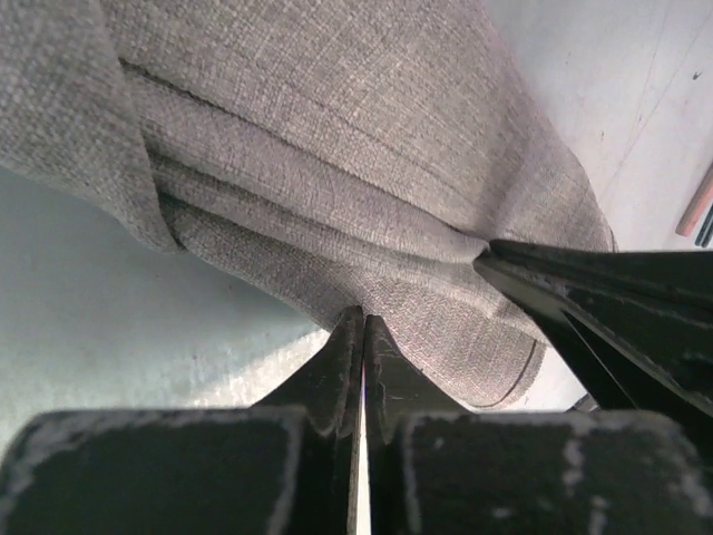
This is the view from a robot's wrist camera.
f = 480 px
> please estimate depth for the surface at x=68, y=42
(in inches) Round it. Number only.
3
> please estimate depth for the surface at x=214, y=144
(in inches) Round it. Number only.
4
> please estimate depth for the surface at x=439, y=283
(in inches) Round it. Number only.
6
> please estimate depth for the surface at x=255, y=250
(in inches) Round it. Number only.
5
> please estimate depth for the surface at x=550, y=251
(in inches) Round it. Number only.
6
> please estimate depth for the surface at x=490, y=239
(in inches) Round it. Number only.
7
